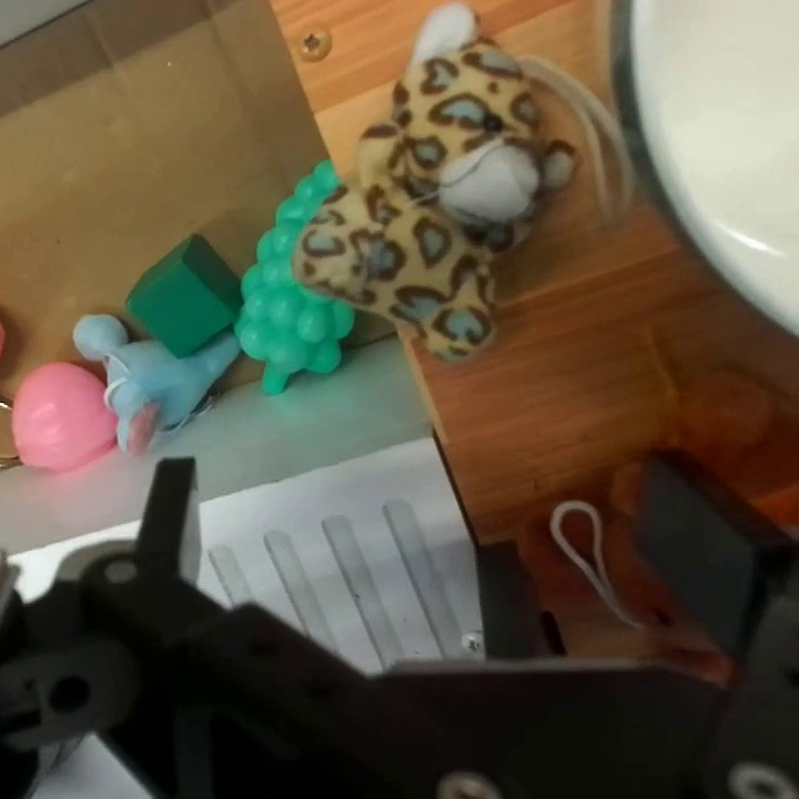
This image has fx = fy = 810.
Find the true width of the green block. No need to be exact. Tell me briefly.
Approximately 37 mm.
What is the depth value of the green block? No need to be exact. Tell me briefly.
Roughly 288 mm from the viewpoint.
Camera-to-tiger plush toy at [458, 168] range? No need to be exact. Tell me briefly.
Maybe 161 mm.
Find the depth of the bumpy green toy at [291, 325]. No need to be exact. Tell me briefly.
The depth is 275 mm.
